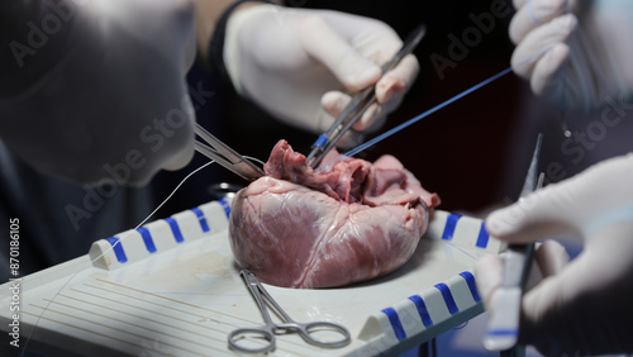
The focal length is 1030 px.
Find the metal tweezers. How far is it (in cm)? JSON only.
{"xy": [358, 104], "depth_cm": 74.1}
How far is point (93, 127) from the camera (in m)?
0.47
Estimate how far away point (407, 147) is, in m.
0.72
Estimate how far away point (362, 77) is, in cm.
75.7
